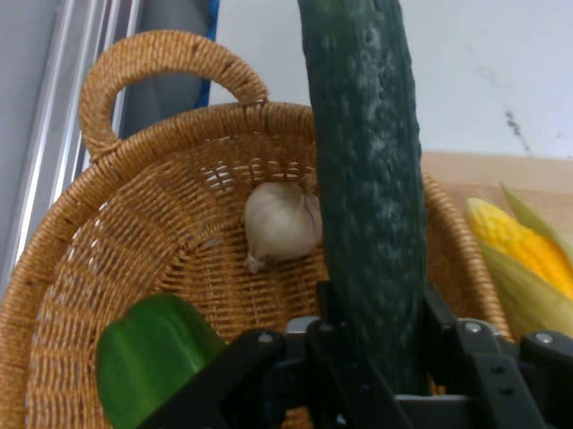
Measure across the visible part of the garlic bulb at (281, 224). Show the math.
Actual size ≈ 5.2 cm
Edges: (272, 181), (290, 260)
Apparent size = √((290 - 272)² + (260 - 181)²) = 81 px
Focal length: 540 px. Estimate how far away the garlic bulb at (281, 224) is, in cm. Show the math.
Distance = focal length × actual size / apparent size = 540 × 5.2 / 81 = 34.7 cm
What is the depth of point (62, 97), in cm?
42.2
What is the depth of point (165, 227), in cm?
37.0
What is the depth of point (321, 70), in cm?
14.2
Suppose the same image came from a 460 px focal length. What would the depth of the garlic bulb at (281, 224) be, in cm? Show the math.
Distance = focal length × actual size / apparent size = 460 × 5.2 / 81 = 29.5 cm
